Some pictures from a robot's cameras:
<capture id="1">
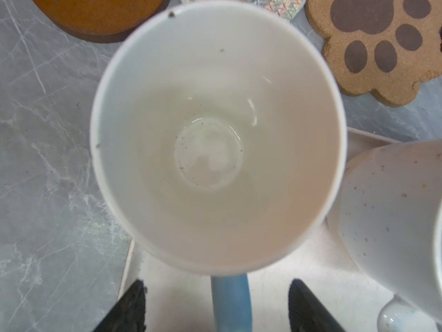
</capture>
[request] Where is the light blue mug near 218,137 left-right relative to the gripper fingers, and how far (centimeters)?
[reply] right 0.2cm
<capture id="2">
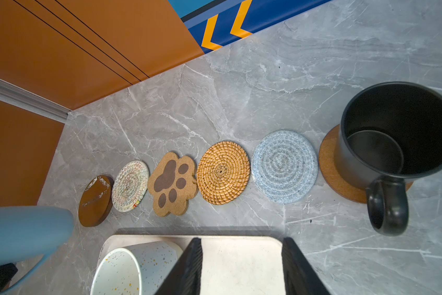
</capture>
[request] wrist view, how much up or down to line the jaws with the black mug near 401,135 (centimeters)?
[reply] up 0.5cm
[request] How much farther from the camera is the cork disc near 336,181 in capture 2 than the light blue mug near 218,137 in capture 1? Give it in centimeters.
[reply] 7.3cm
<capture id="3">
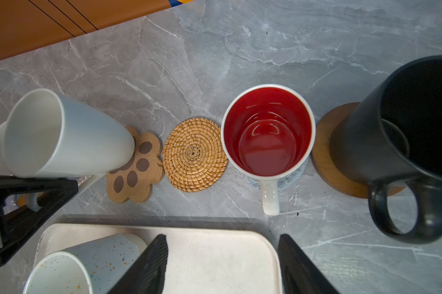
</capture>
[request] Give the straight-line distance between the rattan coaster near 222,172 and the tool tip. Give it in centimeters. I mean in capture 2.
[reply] about 22.2cm
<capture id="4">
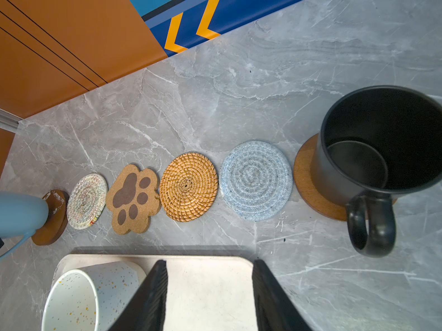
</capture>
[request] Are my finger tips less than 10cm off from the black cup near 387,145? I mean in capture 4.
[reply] no
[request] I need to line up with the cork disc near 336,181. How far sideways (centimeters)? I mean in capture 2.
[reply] right 12.6cm
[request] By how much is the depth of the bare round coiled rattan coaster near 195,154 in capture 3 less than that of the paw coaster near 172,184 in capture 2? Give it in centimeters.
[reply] 8.9cm
